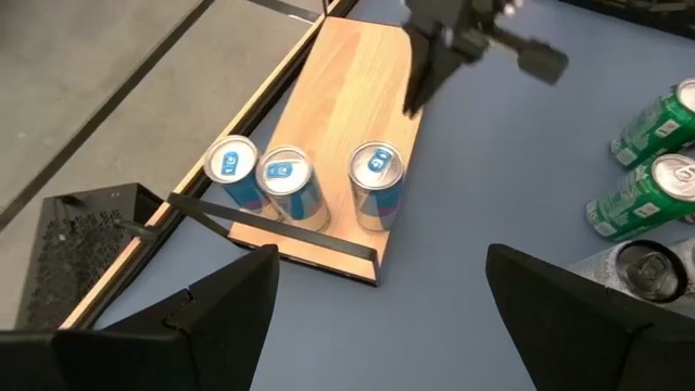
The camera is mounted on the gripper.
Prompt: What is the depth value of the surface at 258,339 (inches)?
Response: 3.5 inches.

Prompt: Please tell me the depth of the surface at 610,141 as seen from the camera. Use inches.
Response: 19.9 inches.

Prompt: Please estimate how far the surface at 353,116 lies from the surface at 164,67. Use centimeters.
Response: 160.5 centimeters.

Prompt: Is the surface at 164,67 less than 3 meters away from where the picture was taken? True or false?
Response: True.

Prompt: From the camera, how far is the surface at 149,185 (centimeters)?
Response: 147.8 centimeters.

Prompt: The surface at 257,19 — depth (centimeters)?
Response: 178.0 centimeters.

